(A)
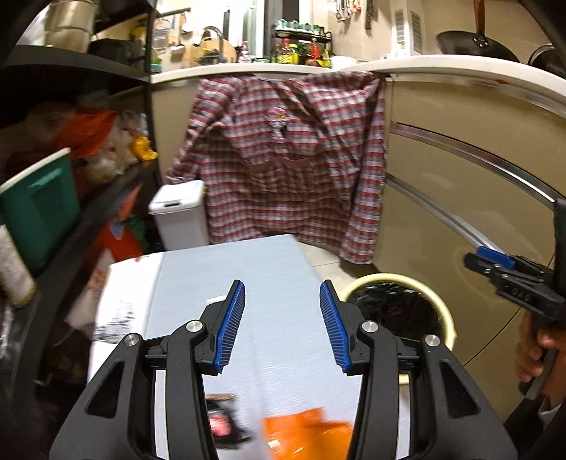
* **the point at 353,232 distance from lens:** 80.5 centimetres
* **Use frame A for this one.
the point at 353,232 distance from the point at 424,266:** 32.3 centimetres
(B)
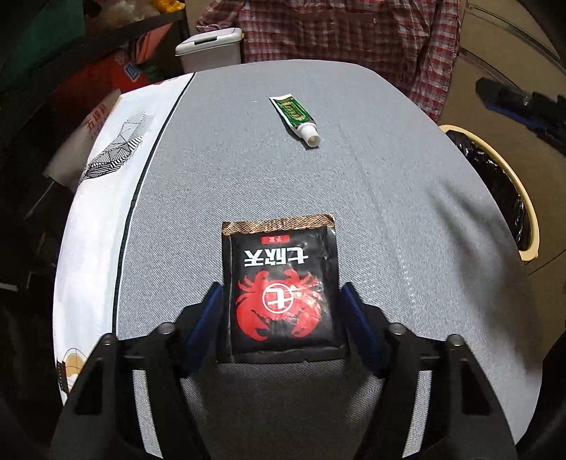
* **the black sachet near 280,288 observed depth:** 11.0 centimetres
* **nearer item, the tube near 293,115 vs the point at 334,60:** The tube near 293,115
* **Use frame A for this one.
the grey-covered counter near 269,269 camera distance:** 46.5 centimetres
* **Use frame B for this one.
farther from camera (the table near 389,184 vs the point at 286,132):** The point at 286,132
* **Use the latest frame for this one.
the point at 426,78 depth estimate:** 44.2 centimetres
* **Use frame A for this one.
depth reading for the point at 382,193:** 68.8 centimetres
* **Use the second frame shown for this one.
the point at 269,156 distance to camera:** 17.8 centimetres
